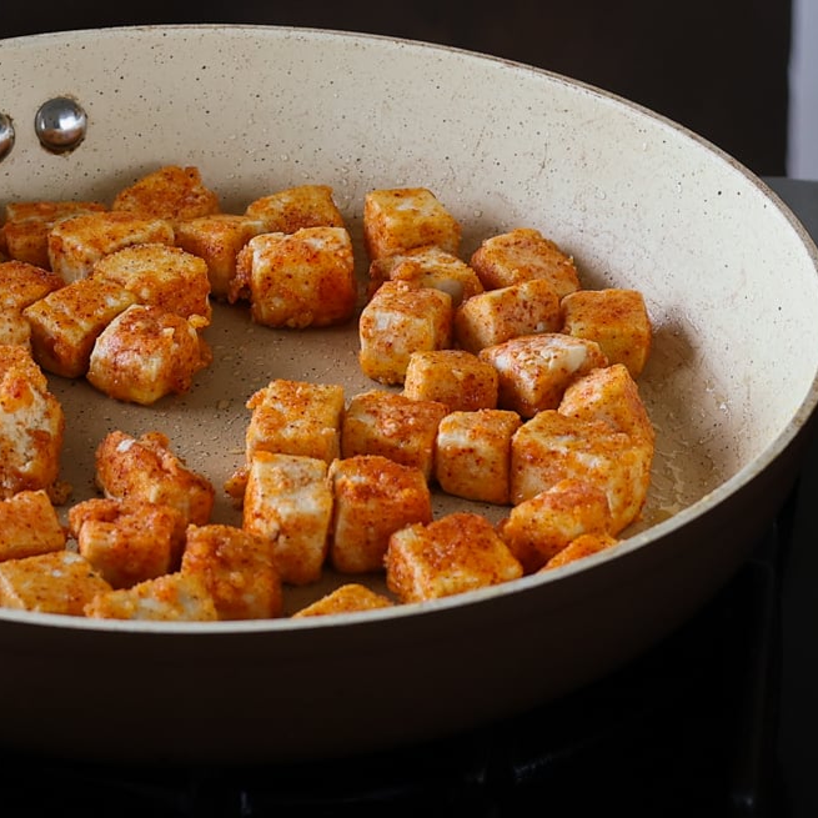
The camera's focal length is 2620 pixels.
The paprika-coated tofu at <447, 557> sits 598 mm from the camera.
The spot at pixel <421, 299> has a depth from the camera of 701 mm.
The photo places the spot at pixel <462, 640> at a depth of 517 mm.
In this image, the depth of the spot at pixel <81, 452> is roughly 675 mm.
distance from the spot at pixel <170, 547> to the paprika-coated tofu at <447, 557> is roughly 65 mm
